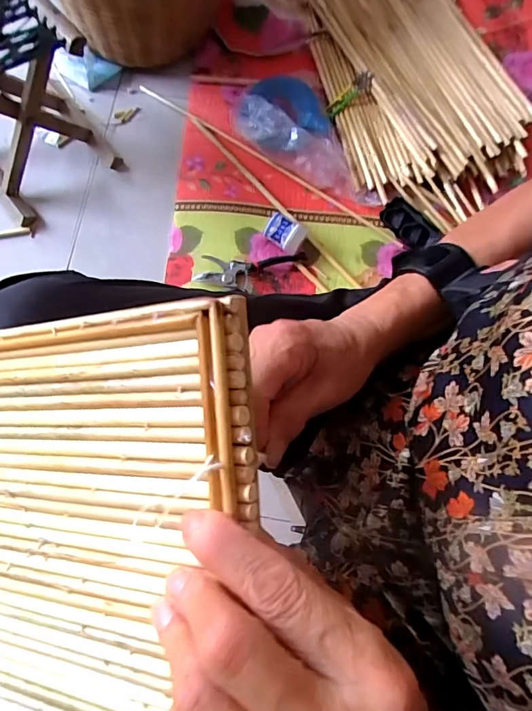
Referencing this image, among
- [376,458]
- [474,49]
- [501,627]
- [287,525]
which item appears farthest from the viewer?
[474,49]

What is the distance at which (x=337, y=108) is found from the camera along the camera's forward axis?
876 mm

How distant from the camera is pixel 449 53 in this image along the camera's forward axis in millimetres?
963

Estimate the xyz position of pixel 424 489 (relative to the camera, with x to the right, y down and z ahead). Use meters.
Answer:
(0.082, 0.072, 0.242)

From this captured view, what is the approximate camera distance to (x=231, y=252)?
778 mm

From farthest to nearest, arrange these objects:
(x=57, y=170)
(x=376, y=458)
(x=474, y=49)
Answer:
1. (x=474, y=49)
2. (x=57, y=170)
3. (x=376, y=458)

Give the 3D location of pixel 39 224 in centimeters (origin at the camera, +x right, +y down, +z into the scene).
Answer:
(-41.3, -23.3, 75.8)

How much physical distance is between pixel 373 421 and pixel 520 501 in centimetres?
12.2

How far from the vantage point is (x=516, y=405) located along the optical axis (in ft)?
0.649

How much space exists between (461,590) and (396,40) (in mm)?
1028

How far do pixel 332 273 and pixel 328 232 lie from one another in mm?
83

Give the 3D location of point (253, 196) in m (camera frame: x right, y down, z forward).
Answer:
(-0.030, -0.282, 0.808)

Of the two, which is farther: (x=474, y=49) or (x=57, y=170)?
(x=474, y=49)

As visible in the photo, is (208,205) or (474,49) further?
(474,49)

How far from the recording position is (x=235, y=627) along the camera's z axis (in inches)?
5.37

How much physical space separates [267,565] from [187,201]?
748 millimetres

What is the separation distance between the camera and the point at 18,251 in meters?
0.745

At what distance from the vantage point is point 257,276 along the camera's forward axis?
77.2 cm

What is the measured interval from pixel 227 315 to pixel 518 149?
0.921m

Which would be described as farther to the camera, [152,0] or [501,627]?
[152,0]

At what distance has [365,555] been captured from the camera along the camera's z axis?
26.8cm

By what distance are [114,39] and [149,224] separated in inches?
12.39

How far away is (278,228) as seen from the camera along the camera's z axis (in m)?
0.761
